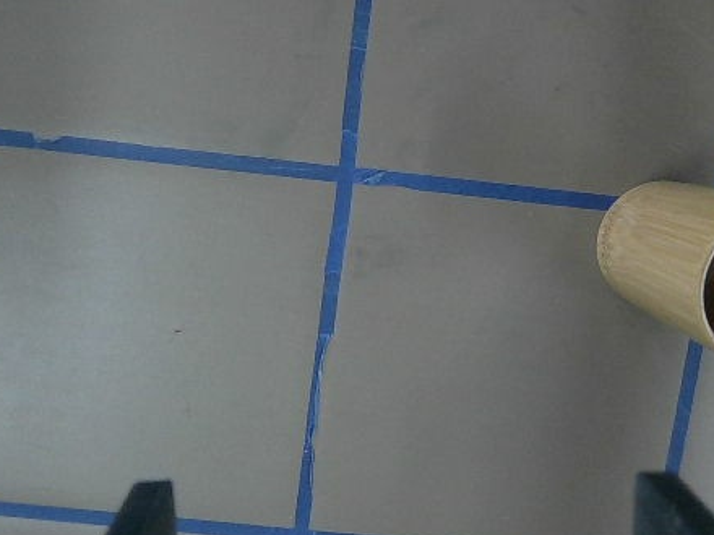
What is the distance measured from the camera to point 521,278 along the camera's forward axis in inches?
18.85

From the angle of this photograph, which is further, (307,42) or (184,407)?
(184,407)

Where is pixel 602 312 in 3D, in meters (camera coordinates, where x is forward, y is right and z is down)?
(0.486, 0.156, 0.028)

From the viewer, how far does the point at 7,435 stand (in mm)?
484

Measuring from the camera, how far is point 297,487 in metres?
0.499

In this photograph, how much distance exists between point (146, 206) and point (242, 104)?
0.282 ft

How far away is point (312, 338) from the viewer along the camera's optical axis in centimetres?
48.0

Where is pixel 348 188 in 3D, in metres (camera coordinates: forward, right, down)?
(0.463, -0.006, -0.049)

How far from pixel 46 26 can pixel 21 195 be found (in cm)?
10.2

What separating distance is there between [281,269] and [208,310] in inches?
2.07

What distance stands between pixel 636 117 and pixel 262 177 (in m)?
0.233

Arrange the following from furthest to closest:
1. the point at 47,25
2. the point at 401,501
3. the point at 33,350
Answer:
the point at 401,501 > the point at 33,350 > the point at 47,25

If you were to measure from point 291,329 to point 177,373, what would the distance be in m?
0.077

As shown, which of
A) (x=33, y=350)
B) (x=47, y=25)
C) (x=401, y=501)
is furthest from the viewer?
(x=401, y=501)

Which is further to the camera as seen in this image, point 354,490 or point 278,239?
point 354,490

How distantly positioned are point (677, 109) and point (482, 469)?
25.9 centimetres

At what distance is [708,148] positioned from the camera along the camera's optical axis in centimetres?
46.8

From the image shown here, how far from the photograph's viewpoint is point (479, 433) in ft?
1.633

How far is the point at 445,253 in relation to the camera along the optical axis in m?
0.474

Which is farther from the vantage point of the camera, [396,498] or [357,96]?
[396,498]

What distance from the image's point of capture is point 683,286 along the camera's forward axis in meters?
0.366

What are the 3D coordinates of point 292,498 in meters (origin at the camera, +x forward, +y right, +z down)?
(0.501, -0.042, 0.150)

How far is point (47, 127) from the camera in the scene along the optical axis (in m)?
0.448
